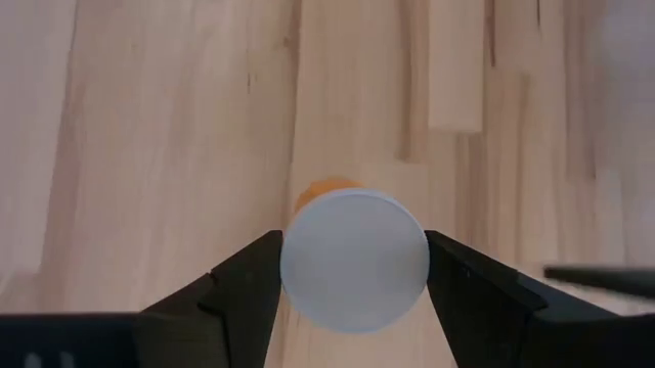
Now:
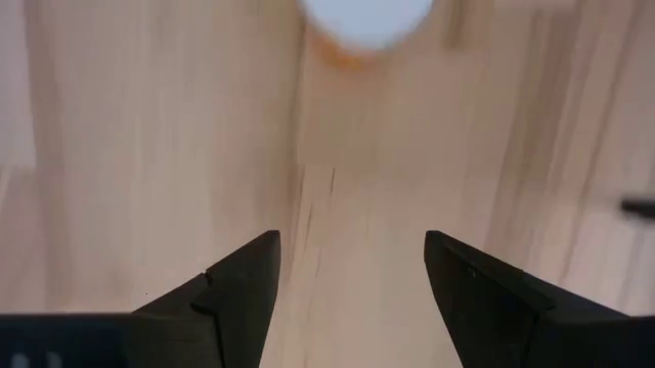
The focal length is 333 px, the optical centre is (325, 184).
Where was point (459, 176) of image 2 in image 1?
hidden
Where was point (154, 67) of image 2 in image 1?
[158, 173]
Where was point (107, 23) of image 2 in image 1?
[121, 138]
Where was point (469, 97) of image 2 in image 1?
[416, 191]
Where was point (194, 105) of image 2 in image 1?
[193, 204]
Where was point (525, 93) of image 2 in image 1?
[456, 186]
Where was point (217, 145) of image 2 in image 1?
[211, 238]
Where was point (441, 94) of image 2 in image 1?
[395, 189]
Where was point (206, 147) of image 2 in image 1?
[201, 240]
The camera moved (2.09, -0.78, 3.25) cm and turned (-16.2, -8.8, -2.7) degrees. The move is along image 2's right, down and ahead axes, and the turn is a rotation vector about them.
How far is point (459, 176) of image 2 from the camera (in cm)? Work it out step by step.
Match in image 1: hidden, so can't triangulate
Estimated depth ≈ 18.3 cm
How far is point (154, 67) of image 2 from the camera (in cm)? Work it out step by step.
Match in image 1: (158, 173)
Lens distortion: small
With the camera's turn undone = (158, 173) rotated by (16.2, 8.8, 2.7) degrees = (214, 72)
Disparity in x = 214 - 154 = 60 px
Pixels from centre = 214 - 325 = -111 px
Depth = (focal length * move right - pixels from centre * move ahead) / disparity = (333 * 2.09 - (-111) * 3.25) / 60 = (695.97 - (-360.75)) / 60 = 1056.72 / 60 = 17.6 cm
